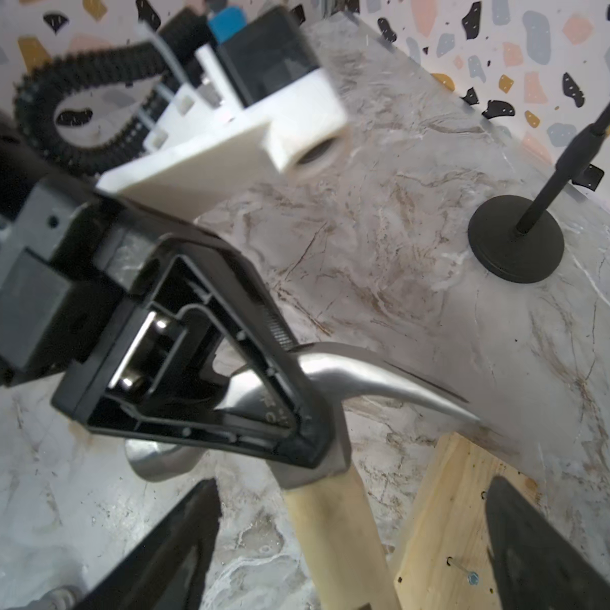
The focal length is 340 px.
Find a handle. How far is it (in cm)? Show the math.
Position in the image: (328, 507)
Endpoints: (306, 560), (379, 536)
Span in pixels = sqrt((379 - 306)**2 + (560 - 536)**2) = 77 px
Physical span ~ 2.8 cm
Depth = focal length * physical span / span in pixels = 340 * 2.8 / 77 = 12.4 cm
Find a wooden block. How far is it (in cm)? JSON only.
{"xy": [444, 530], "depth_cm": 26.8}
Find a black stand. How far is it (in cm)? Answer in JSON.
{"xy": [515, 234], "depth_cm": 41.4}
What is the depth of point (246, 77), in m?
0.113
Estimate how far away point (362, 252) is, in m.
0.413
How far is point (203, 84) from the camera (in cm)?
11.9
